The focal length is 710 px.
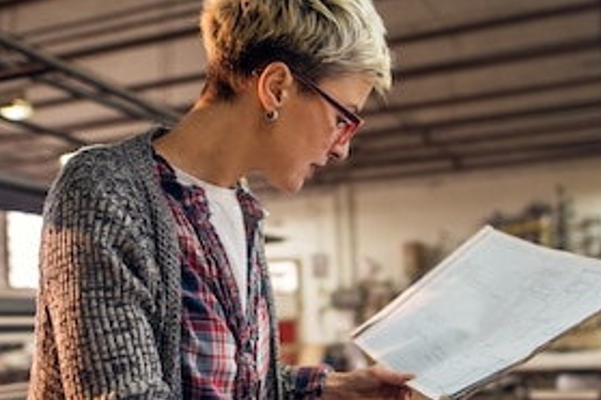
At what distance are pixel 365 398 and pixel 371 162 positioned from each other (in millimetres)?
10173

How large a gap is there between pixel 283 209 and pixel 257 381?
11996 millimetres

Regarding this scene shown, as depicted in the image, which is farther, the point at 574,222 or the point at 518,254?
the point at 574,222

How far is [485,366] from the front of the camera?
98cm

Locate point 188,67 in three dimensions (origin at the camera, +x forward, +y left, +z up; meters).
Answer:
(7.85, 1.19, 1.39)

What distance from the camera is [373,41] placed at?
1255 mm

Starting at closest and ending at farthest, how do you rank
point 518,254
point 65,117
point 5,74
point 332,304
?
1. point 518,254
2. point 5,74
3. point 65,117
4. point 332,304

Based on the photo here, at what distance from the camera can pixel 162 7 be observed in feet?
20.9

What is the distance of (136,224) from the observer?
0.98 m

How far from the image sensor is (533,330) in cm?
102

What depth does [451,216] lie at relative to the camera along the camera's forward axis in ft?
38.9

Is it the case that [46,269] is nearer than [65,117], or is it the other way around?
[46,269]

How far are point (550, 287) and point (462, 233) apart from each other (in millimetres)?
10895

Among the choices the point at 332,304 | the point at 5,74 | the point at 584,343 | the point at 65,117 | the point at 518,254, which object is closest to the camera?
the point at 518,254

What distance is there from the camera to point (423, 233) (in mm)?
11951

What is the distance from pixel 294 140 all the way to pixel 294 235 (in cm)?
1183

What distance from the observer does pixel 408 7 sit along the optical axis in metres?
6.45

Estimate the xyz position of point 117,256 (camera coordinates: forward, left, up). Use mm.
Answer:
(928, 238, -77)

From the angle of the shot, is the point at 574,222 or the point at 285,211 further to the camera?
the point at 285,211

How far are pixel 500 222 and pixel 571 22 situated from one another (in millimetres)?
3522

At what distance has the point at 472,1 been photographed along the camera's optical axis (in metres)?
6.37

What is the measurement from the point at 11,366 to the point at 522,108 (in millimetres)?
6878

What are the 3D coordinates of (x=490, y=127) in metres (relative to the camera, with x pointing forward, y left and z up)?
(9.85, -2.62, 0.97)
